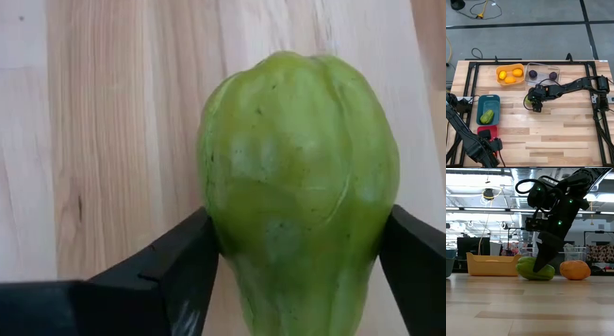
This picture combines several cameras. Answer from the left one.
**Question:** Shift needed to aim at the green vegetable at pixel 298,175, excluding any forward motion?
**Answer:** 0.3 cm left, 2.5 cm up

